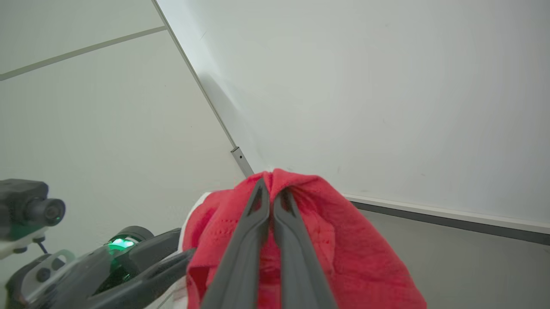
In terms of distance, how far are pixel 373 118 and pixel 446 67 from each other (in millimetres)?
217

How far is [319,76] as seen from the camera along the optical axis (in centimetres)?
66.7

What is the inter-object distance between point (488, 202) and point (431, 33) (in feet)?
1.51

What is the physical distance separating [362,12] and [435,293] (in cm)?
72.8

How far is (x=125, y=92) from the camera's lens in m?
0.55

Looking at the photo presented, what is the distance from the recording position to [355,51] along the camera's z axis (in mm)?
545

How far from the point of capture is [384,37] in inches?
18.85

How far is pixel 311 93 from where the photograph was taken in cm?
73.0

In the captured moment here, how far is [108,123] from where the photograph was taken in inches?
20.66

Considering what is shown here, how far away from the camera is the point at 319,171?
96.3 centimetres

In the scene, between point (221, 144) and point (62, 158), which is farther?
point (221, 144)

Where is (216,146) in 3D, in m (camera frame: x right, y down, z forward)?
(-0.196, -0.083, 0.719)

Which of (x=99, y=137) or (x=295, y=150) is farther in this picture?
(x=295, y=150)

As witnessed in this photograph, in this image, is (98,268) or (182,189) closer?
(98,268)

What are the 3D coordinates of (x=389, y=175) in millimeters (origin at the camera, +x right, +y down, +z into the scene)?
(396, 14, 710)

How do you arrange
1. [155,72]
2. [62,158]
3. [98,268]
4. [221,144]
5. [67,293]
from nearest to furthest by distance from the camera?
[67,293]
[98,268]
[62,158]
[155,72]
[221,144]

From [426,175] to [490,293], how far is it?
324mm

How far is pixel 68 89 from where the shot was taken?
0.47 meters

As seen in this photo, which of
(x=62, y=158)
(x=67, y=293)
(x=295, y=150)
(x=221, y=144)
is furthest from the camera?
(x=295, y=150)

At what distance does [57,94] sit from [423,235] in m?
1.08

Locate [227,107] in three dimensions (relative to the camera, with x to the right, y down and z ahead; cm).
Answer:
(-20.4, -27.8, 91.1)

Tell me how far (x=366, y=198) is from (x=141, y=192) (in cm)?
79.2

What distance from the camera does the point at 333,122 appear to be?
0.74 m
